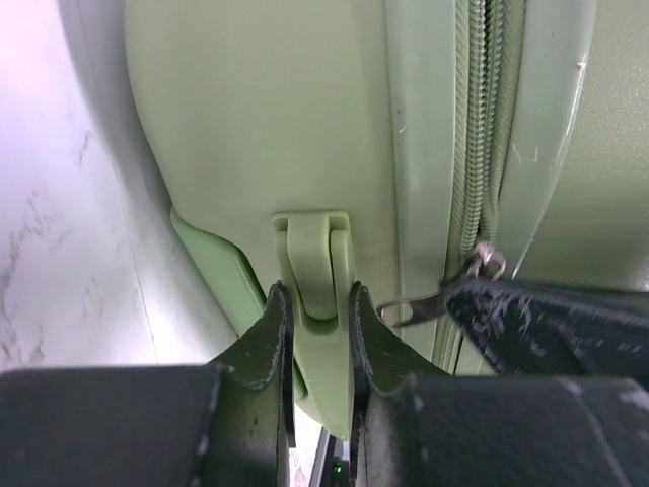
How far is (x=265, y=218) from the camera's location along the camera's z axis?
13.8 centimetres

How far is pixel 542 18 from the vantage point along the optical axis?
0.291 feet

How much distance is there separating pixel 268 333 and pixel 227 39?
0.078m

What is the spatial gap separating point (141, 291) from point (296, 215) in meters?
0.076

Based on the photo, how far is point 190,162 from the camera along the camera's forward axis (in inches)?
5.20

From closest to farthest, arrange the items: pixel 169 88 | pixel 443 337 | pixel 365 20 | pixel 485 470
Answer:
pixel 485 470 → pixel 365 20 → pixel 169 88 → pixel 443 337

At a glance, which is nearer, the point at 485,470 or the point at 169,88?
the point at 485,470

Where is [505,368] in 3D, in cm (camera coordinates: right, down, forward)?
(5.6, 4.0, 12.7)

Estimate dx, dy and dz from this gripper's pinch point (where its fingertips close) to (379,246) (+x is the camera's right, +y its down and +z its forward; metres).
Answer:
(0.018, -0.018, -0.014)

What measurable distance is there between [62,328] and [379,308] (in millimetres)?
106

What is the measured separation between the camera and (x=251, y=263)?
15.9 cm

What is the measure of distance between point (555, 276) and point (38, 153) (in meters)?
0.167

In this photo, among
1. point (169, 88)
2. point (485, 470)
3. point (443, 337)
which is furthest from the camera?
point (443, 337)

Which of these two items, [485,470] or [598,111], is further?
[598,111]

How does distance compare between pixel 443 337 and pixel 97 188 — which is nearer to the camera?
pixel 97 188

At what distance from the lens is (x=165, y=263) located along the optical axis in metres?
0.176

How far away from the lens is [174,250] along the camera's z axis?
0.602 ft

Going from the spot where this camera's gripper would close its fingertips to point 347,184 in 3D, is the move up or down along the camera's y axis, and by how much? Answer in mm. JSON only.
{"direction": "up", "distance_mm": 37}

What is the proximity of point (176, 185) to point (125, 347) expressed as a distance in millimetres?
64

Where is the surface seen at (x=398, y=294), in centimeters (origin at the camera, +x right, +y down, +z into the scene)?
(2.5, 1.9, 14.9)

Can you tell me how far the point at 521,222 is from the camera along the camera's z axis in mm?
120

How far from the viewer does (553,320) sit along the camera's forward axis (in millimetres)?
117

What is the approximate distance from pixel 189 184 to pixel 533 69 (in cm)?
11.0

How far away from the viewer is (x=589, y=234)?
0.123m

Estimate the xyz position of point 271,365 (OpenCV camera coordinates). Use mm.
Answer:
(-12, 25, 81)

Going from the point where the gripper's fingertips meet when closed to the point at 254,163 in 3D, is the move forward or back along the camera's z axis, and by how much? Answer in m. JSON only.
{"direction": "back", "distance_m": 0.024}

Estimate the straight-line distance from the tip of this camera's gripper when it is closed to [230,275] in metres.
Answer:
0.046
